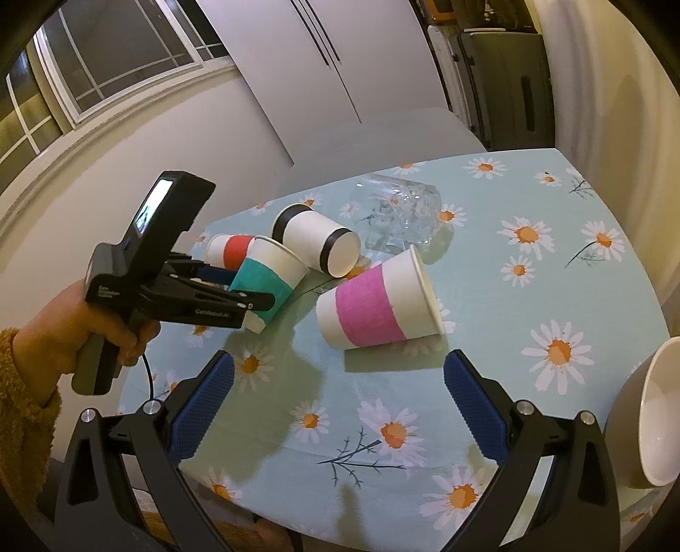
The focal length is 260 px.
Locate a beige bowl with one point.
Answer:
(641,416)

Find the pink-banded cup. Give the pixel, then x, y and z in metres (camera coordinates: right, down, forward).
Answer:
(378, 302), at (0.030, 0.014, 0.185)

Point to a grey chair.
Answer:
(395,127)

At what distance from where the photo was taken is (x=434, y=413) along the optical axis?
17.0cm

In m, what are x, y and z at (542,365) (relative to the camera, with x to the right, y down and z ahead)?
(0.161, 0.065, 0.150)

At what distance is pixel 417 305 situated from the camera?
0.563ft

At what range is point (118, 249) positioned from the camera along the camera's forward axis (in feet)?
0.497

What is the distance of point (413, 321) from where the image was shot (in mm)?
177

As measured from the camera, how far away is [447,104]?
1.075m

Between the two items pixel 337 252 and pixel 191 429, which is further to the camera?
pixel 337 252

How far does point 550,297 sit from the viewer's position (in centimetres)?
17.8

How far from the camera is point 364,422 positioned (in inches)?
7.42

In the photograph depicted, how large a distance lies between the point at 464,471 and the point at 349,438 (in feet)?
0.315

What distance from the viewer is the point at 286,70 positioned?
1060 millimetres

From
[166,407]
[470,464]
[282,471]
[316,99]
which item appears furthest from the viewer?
[316,99]

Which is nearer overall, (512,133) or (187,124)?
(512,133)

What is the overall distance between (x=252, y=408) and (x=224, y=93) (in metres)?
1.468

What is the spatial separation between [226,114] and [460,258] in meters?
1.355

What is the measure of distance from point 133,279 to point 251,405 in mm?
173

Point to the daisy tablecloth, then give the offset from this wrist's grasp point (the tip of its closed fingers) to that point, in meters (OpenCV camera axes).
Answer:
(488,306), offset (0.134, -0.015, 0.075)

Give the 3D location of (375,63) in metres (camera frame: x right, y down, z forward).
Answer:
(0.195, -1.122, 0.977)
